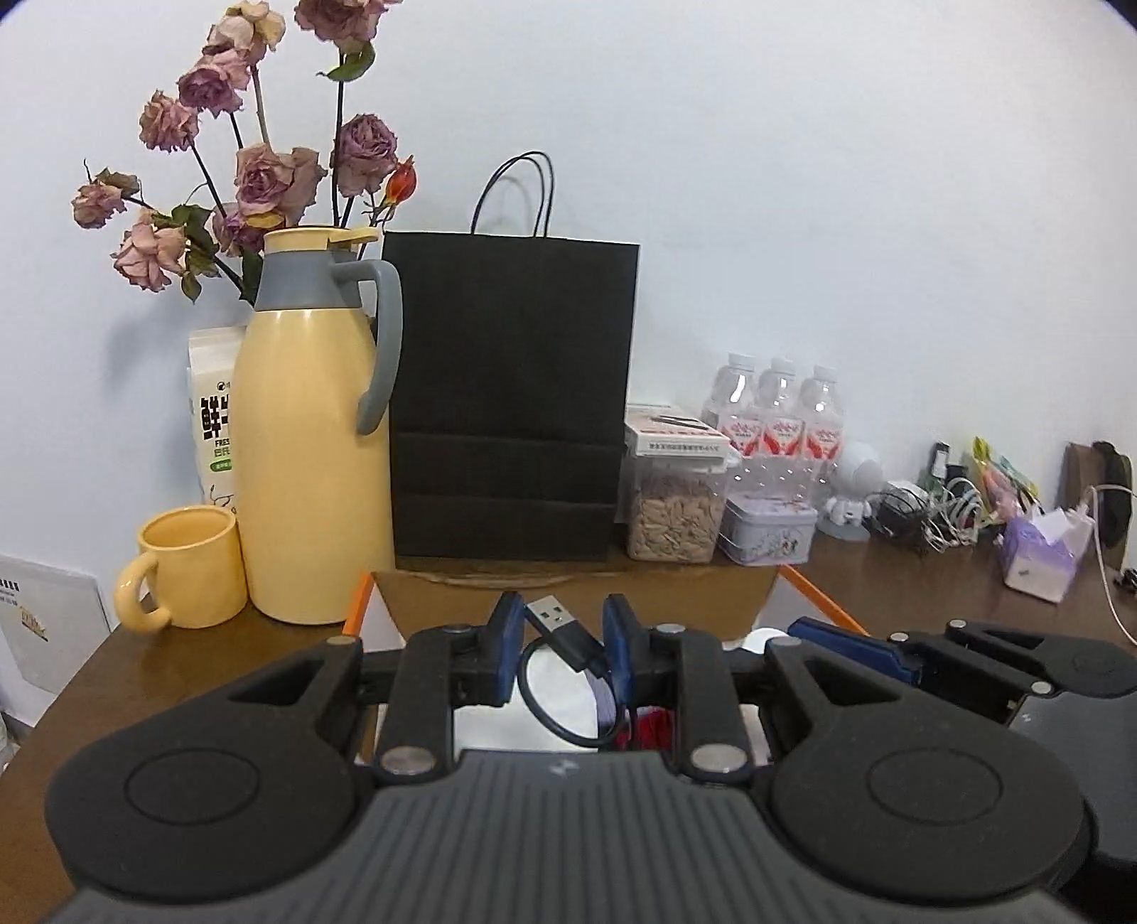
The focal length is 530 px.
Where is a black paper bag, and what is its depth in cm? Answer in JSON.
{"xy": [507, 402], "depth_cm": 51.7}
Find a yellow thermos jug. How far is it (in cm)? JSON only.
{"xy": [310, 392], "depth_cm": 35.0}
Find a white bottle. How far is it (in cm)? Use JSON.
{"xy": [783, 428], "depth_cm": 62.7}
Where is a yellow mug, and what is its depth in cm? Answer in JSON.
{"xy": [191, 566], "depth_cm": 34.1}
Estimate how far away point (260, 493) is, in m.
0.360
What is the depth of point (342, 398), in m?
0.362
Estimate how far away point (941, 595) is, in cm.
50.8
